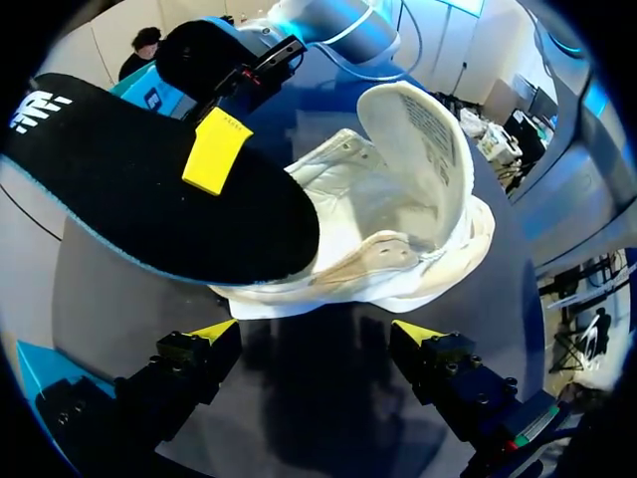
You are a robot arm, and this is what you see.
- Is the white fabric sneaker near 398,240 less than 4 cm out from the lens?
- No.
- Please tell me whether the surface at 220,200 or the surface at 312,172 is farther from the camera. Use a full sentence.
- Of the surface at 220,200 and the surface at 312,172, the more distant from the viewpoint is the surface at 312,172.
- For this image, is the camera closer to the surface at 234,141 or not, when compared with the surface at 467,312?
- Yes.
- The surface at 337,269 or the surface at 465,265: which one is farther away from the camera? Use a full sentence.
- In terms of distance to the camera, between the surface at 337,269 and the surface at 465,265 the larger belongs to the surface at 465,265.
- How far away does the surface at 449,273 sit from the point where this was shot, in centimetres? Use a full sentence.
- Measured from the camera, the surface at 449,273 is 14.8 cm away.
